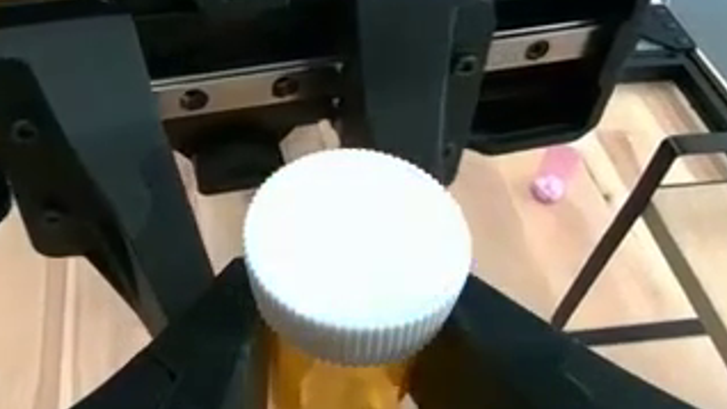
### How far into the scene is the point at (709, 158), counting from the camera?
38.2 centimetres.

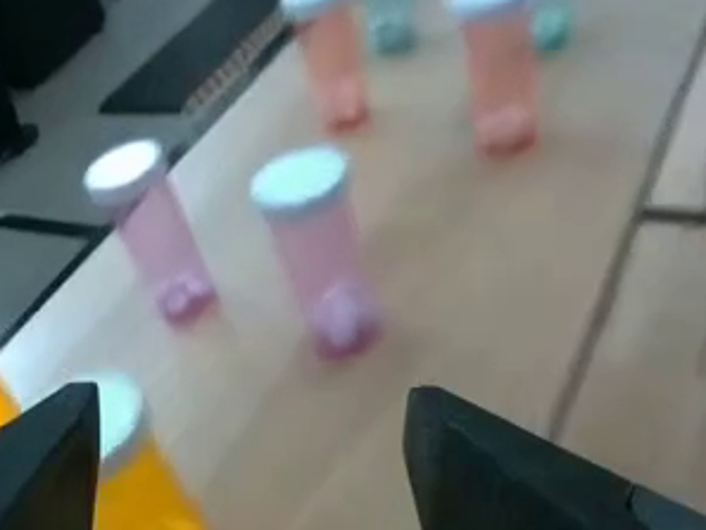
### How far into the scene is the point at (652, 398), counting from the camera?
39.0 centimetres.

